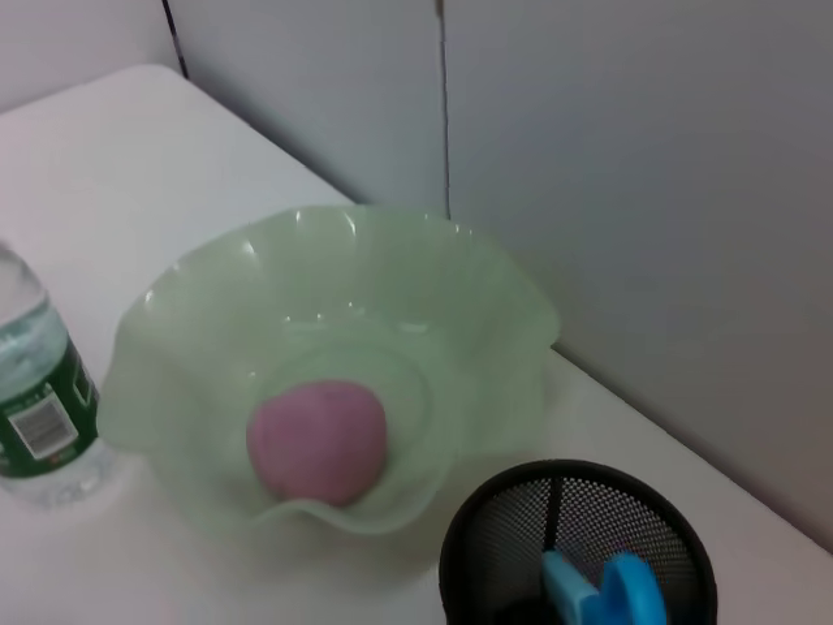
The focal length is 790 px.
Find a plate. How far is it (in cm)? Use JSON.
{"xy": [496, 313], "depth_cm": 41.8}
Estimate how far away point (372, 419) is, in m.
0.365
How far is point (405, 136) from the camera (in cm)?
47.4
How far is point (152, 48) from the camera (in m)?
0.725
